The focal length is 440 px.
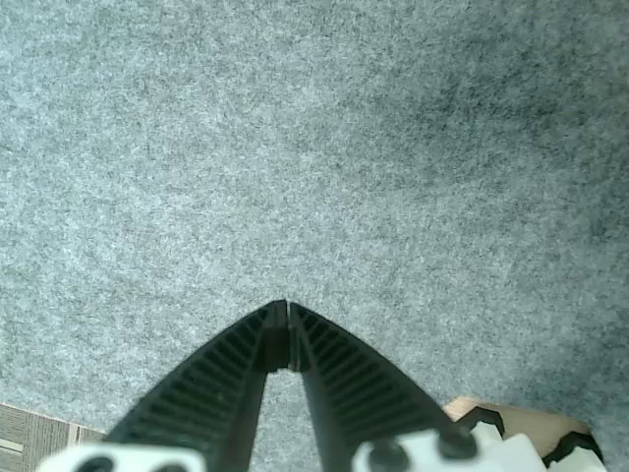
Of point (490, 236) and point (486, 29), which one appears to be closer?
point (486, 29)

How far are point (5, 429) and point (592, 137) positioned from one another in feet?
5.02

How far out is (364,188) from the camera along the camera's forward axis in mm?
221

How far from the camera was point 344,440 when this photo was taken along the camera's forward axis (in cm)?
8.1

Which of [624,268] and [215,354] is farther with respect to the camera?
[624,268]

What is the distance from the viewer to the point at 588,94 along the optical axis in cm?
20.1

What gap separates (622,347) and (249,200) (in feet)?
0.69

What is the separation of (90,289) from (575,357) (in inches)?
10.46

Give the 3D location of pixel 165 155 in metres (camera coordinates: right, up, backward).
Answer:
(-0.075, 0.041, -0.226)

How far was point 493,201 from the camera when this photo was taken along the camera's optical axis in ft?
0.71

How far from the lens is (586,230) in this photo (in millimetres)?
217

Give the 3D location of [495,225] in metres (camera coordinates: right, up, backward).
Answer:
(0.091, 0.006, -0.220)

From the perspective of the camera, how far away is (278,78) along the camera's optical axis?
0.21m

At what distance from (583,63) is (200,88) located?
0.578 feet

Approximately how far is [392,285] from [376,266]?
0.52 inches

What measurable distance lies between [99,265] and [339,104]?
156mm

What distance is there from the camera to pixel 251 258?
237mm

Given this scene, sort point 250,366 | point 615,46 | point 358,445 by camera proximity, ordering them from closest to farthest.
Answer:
point 358,445
point 250,366
point 615,46

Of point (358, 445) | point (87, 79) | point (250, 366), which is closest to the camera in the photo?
point (358, 445)

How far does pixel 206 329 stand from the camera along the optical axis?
251mm

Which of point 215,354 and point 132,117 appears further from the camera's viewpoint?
point 132,117

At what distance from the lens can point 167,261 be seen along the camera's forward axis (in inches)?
9.51

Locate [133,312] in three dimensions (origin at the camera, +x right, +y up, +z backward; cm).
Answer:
(-10.2, -4.3, -25.2)
